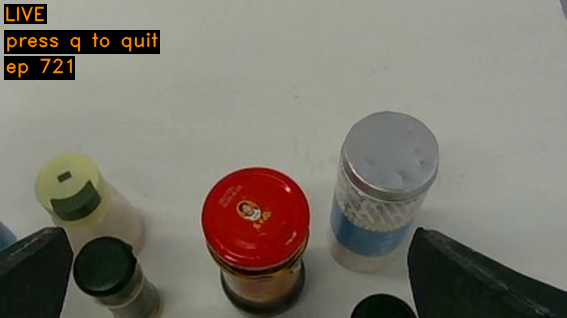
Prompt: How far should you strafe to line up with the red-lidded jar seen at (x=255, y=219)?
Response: Right: 1.1 cm.

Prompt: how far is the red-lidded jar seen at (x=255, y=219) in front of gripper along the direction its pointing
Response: Roughly 11.4 cm.

